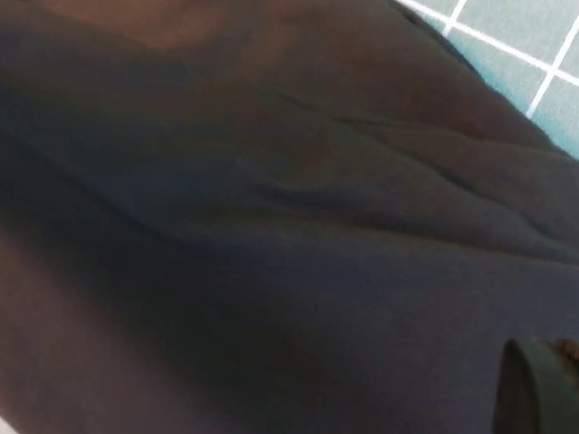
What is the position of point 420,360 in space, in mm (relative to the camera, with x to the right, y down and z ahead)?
(53, 57, 272)

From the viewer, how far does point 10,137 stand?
0.960ft

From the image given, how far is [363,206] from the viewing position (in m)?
0.274

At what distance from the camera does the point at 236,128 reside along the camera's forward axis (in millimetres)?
286

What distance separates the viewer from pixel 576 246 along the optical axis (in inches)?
10.53

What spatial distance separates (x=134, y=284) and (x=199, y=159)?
0.190 ft

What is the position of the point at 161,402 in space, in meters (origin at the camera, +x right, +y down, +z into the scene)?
(-0.050, 0.074, 0.272)

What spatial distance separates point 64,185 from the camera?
289 millimetres

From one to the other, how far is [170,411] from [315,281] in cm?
7.7

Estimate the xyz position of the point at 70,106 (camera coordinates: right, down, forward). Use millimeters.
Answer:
(-92, -47, 290)

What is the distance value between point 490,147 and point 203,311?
5.28 inches

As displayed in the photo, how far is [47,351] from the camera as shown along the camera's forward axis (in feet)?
0.926

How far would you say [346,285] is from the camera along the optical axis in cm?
27.4

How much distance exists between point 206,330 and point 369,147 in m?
0.100

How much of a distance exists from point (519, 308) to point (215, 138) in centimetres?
14.1

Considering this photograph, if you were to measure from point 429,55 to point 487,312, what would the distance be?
0.106 metres

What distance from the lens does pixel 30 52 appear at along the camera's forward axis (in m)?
0.295

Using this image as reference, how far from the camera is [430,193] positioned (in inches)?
10.69
